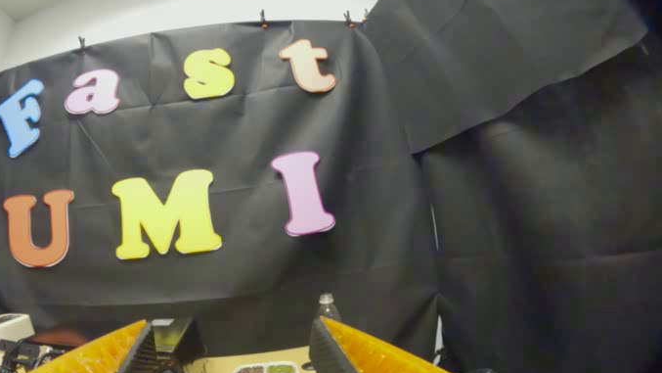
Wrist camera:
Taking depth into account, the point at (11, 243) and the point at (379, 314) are 55 inches apart.
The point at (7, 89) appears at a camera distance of 29 inches.
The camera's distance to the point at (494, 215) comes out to 33 inches.
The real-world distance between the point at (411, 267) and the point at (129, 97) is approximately 50 inches.
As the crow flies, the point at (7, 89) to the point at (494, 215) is 77 inches.
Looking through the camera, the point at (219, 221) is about 38 inches away.
